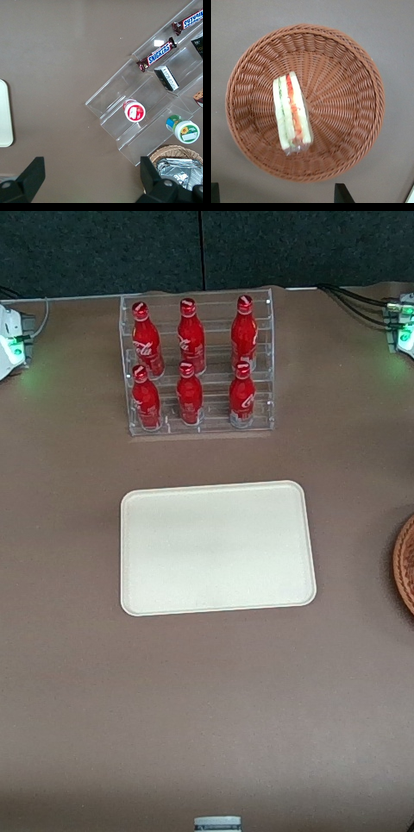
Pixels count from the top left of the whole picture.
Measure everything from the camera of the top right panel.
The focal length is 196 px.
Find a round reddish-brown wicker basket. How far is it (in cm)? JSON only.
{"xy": [346, 91], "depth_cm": 38.6}
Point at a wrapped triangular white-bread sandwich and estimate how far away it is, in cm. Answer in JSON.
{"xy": [292, 115], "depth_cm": 31.9}
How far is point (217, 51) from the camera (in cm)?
40.1
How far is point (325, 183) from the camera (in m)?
0.450
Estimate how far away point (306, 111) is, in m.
0.333
